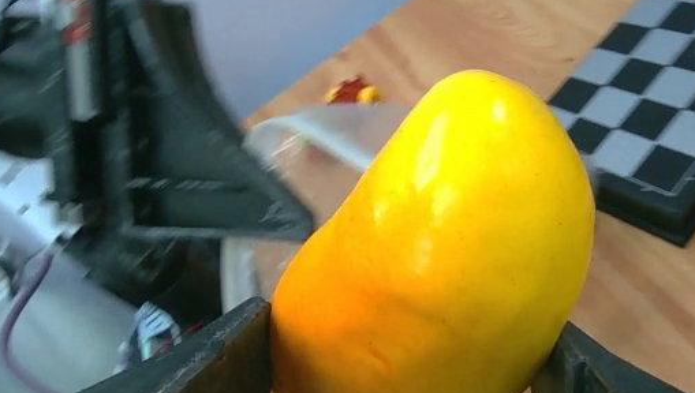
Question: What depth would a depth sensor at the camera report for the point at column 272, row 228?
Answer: Depth: 0.276 metres.

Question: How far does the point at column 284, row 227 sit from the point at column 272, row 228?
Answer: roughly 0.006 metres

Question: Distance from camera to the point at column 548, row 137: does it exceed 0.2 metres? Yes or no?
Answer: No

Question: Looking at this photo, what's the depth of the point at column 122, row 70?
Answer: 0.252 metres from the camera.

